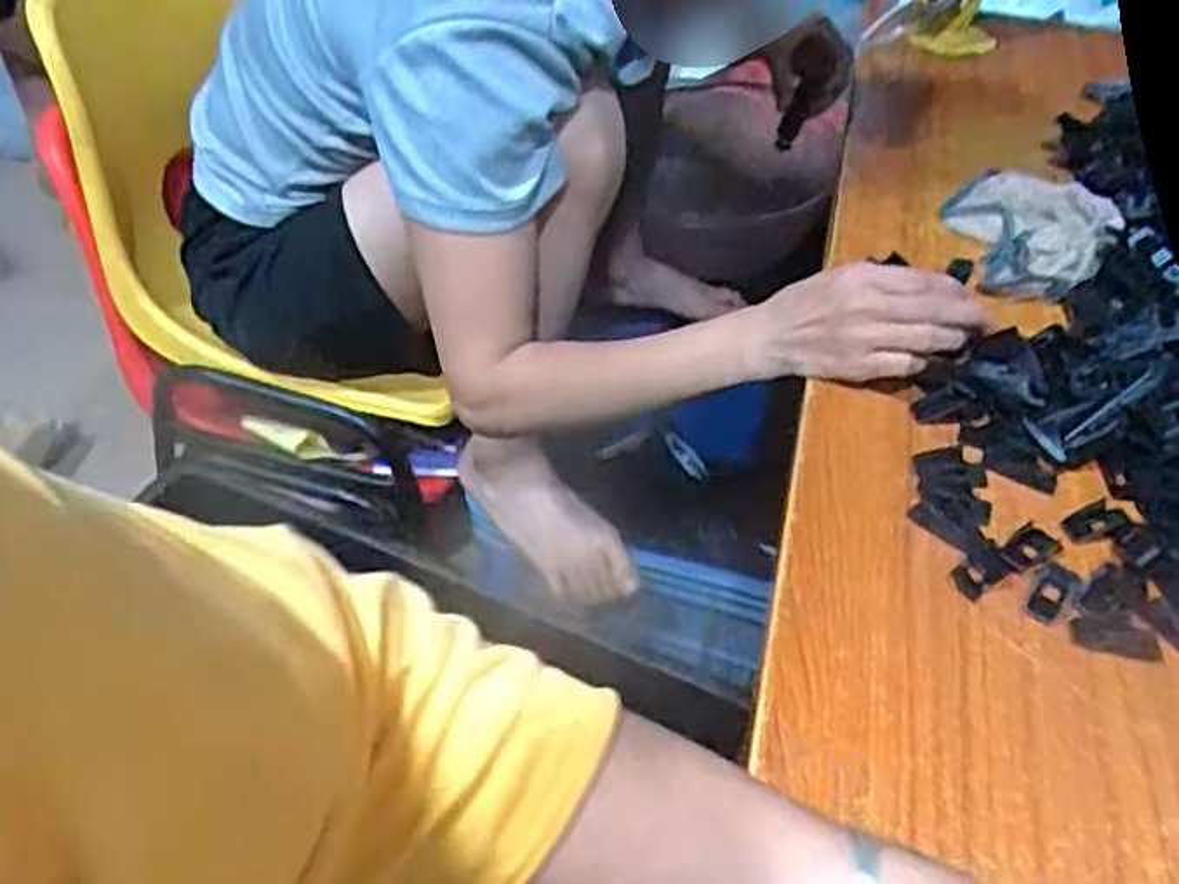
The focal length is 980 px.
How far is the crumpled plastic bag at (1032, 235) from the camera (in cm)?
74.3
